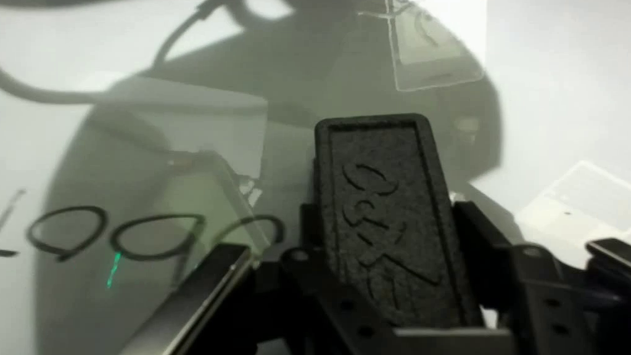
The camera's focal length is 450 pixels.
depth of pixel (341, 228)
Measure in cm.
~15.1cm
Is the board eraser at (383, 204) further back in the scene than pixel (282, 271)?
yes
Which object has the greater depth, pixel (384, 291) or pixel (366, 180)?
pixel (366, 180)
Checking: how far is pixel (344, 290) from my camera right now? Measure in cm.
~10.0cm
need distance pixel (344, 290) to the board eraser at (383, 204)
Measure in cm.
~6.2cm
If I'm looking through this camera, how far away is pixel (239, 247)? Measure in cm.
~12.3cm
